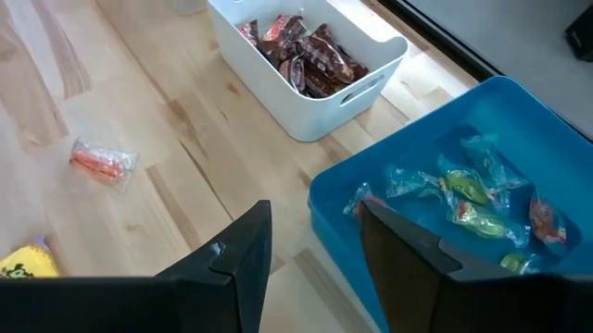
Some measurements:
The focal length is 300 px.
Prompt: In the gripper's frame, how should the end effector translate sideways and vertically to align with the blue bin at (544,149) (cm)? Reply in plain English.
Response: The alignment correction needed for the blue bin at (544,149) in the gripper frame is 24.4 cm right and 3.7 cm down.

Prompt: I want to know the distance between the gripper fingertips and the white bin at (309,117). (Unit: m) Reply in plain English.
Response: Measured at the fingertips, my distance to the white bin at (309,117) is 0.181 m.

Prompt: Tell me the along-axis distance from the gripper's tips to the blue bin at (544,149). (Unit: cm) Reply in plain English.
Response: The fingertips would draw even with the blue bin at (544,149) after a forward move of 19.7 cm.

